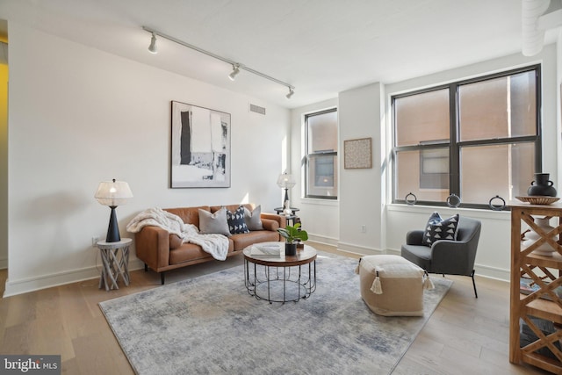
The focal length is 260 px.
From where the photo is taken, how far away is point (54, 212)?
9.88ft

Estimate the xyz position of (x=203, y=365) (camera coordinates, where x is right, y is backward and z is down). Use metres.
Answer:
(-0.51, -1.71, 1.17)

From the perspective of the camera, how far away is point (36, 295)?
2.75 meters

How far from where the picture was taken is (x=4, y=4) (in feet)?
8.06

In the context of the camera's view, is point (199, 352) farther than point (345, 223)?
No

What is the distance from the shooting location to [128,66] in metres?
3.52

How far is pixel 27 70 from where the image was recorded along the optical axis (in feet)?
9.30

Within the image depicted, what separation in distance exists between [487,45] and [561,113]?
1094mm

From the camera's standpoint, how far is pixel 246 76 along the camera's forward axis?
4.06 meters

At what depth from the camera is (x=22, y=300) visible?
8.61 ft

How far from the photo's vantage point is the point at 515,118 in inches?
132

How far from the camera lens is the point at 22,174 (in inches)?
110

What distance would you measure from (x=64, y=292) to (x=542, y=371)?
420cm

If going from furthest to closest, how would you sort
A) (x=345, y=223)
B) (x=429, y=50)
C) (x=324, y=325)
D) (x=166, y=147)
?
(x=345, y=223), (x=166, y=147), (x=429, y=50), (x=324, y=325)

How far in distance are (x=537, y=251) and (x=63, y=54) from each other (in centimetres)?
488

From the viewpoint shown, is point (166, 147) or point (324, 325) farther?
point (166, 147)

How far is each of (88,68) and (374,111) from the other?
13.3ft

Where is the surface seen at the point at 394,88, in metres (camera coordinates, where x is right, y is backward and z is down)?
(1.86, -4.27, -1.62)

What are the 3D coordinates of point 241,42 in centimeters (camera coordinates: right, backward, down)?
(-46, -306, -170)

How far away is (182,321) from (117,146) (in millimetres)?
2446

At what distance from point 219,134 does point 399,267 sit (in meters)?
3.38

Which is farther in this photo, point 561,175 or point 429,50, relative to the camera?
point 429,50

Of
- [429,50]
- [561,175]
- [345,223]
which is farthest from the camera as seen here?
[345,223]
